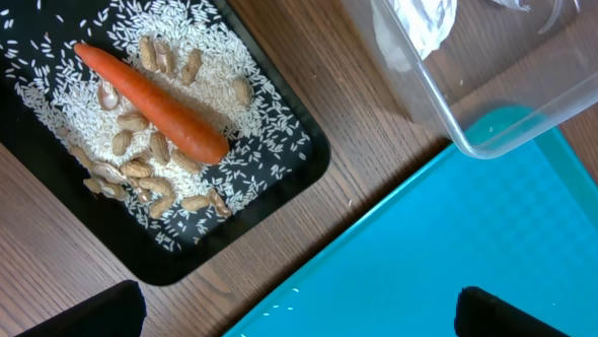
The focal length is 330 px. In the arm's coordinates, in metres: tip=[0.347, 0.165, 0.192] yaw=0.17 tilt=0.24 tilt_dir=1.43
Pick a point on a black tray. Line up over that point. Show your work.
Black tray: at (298, 151)
Spot straight below the gripper: (283, 170)
Offset right in the image ~ 0.013 m
Offset up in the image ~ 0.016 m
Image right, in the arm's axes = (cos(yaw), sin(yaw)) = (cos(0.17), sin(0.17)) = (0.986, 0.169)
Image up, in the arm's axes = (-sin(yaw), cos(yaw)) = (-0.169, 0.986)
Move = offset right * image right + offset up * image up = 0.013 * (0.986, 0.169) + 0.016 * (-0.169, 0.986) = (0.010, 0.018) m
Target = tip + move = (0.347, 0.165) + (0.010, 0.018) = (0.357, 0.183) m
Length of the move = sqrt(0.010**2 + 0.018**2) = 0.021 m
Lined up already (within 0.02 m)? 0.021 >= 0.02, so no
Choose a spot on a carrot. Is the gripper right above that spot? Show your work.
Carrot: at (153, 100)
Spot straight below the gripper: (283, 170)
Offset right in the image ~ -0.098 m
Offset up in the image ~ 0.057 m
Image right, in the arm's axes = (cos(yaw), sin(yaw)) = (cos(0.17), sin(0.17)) = (0.986, 0.169)
Image up, in the arm's axes = (-sin(yaw), cos(yaw)) = (-0.169, 0.986)
Move = offset right * image right + offset up * image up = -0.098 * (0.986, 0.169) + 0.057 * (-0.169, 0.986) = (-0.106, 0.040) m
Target = tip + move = (0.347, 0.165) + (-0.106, 0.040) = (0.241, 0.205) m
Length of the move = sqrt((-0.106)**2 + 0.040**2) = 0.113 m
Lined up (within 0.02 m)? 0.113 >= 0.02, so no
